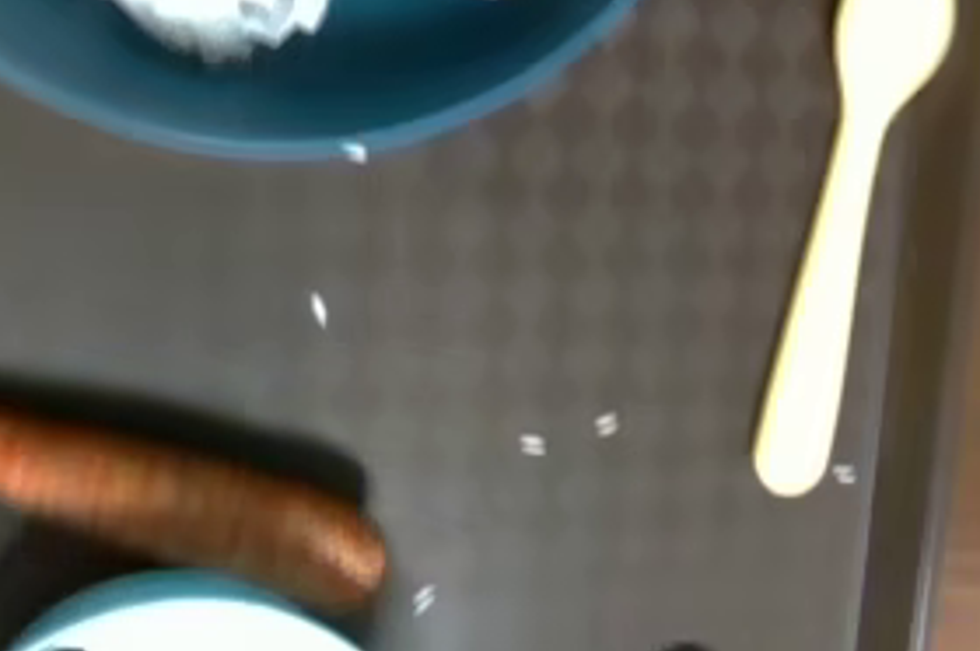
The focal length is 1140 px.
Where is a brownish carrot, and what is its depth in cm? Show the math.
Location: (159, 498)
Opposite edges: (96, 537), (125, 440)
Size in pixels = sqrt((125 - 96)^2 + (537 - 440)^2) = 101 px
Real size: about 2.3 cm
Depth = focal length * real size / size in pixels = 1140 * 2.3 / 101 = 26.0 cm
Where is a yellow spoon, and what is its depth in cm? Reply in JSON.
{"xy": [897, 1], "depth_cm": 29.9}
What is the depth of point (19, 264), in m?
0.264
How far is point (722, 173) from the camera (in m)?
0.302
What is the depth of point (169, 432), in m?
0.278
